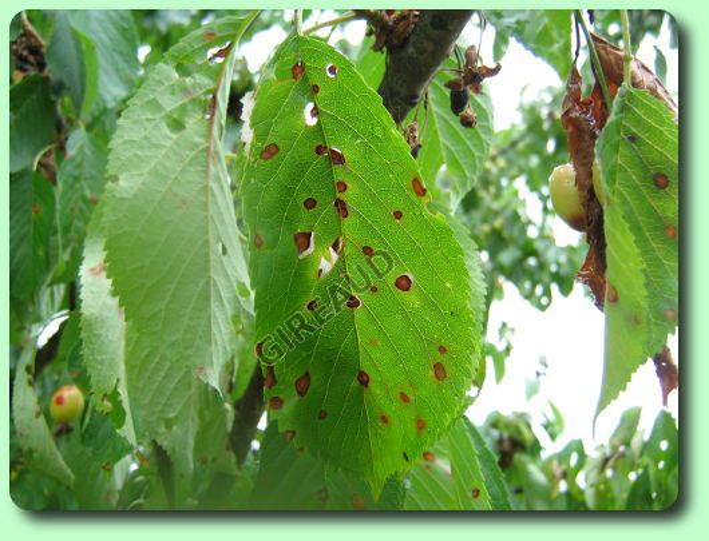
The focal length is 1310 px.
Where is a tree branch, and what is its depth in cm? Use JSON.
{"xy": [420, 59], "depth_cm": 32.3}
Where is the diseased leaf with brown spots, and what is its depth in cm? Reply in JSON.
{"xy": [351, 273], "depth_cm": 28.3}
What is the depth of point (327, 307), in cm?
28.7
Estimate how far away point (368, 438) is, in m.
0.29
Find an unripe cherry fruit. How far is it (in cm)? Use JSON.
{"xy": [567, 197], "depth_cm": 30.2}
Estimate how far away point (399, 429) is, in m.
0.29
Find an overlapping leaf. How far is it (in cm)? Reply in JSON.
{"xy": [175, 238], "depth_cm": 29.3}
